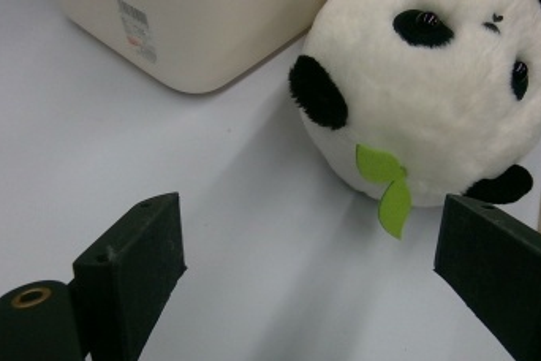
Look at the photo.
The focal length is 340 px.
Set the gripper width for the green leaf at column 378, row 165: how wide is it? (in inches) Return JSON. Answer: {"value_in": 0.6}
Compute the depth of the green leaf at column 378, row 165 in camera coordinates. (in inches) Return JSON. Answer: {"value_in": 6.4}
